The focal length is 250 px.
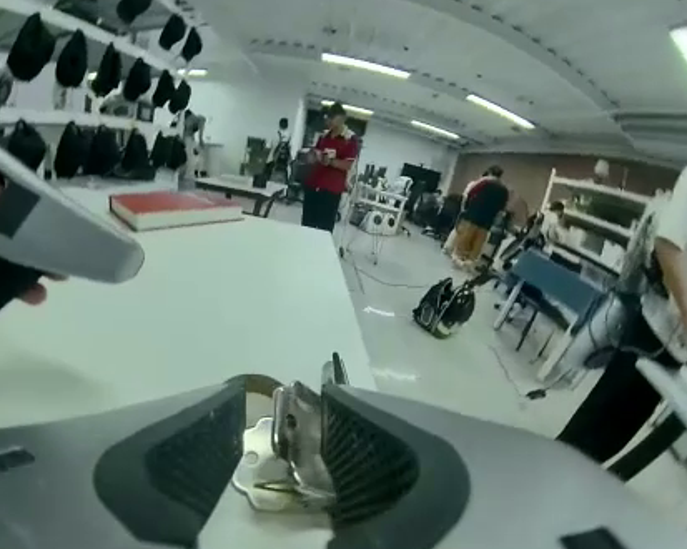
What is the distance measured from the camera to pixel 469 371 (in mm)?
1621

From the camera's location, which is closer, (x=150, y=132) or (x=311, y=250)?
(x=311, y=250)

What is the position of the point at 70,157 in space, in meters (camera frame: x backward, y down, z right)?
(-0.577, -0.485, -1.077)

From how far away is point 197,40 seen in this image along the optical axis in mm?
1156

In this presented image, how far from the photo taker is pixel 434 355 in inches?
66.19

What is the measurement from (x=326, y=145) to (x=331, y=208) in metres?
0.605

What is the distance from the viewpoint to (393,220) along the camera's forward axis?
4.702 meters

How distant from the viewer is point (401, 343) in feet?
5.588

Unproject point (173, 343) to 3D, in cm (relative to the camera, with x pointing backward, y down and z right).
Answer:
(-17.1, 5.9, -13.6)

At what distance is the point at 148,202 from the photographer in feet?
1.221

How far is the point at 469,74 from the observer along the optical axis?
10.065 ft

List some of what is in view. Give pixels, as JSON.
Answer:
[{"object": "clip", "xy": [298, 453]}]

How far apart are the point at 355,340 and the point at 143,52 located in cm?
177.3

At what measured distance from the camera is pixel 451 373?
1549 mm

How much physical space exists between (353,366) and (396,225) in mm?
4696

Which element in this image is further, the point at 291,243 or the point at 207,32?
the point at 207,32

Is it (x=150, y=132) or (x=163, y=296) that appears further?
(x=150, y=132)

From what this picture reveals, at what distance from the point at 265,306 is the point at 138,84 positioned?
60.15 inches
